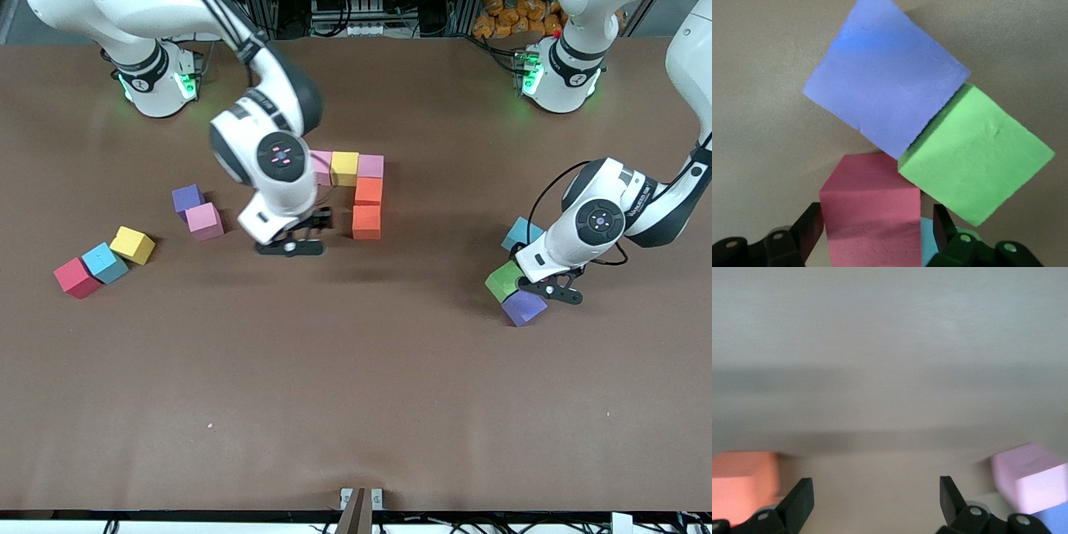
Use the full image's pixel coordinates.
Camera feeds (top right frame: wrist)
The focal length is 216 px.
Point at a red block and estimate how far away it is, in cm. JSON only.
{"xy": [870, 211], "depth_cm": 12.6}
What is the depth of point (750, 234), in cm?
21.1
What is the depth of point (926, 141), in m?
0.114
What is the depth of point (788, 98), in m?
0.169
